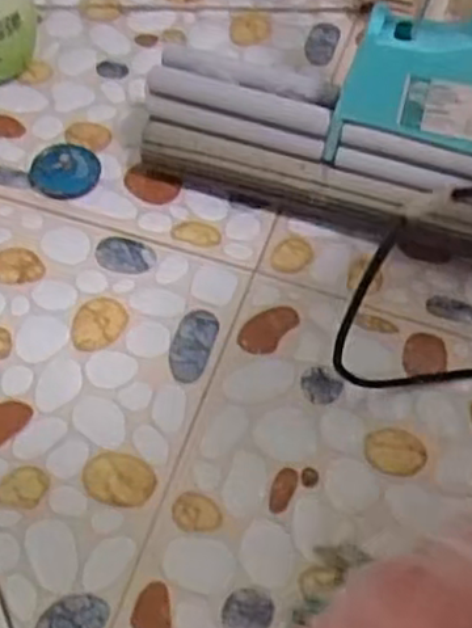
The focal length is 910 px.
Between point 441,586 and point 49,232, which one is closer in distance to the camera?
point 441,586

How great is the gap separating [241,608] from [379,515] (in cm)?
8.9

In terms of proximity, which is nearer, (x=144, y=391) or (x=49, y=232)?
(x=144, y=391)

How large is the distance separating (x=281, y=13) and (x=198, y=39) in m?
0.072

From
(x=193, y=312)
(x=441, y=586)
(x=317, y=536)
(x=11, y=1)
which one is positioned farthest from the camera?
(x=11, y=1)

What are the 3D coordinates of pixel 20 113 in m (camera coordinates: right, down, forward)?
(-0.151, -0.140, 0.630)

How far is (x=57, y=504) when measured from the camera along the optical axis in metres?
0.463

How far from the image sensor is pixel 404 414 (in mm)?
515

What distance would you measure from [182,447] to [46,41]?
1.157ft

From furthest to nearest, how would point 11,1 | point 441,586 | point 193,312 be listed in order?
point 11,1, point 193,312, point 441,586

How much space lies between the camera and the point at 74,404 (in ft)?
1.627

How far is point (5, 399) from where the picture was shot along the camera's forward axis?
1.626 ft

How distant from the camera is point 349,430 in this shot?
0.507m

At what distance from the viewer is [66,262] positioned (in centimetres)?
55.2

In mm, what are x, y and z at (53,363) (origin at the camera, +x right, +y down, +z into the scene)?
(-104, 28, 509)

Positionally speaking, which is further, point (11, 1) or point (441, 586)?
point (11, 1)

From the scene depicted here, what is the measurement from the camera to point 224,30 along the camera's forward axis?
695 millimetres

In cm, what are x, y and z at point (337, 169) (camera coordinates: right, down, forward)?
(6.2, -8.9, 56.2)

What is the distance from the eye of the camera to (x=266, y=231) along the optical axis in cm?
58.6

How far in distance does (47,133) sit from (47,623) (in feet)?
1.103

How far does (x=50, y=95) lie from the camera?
25.41 inches

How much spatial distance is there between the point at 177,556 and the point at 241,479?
0.181 ft

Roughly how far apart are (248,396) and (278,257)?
0.108 metres
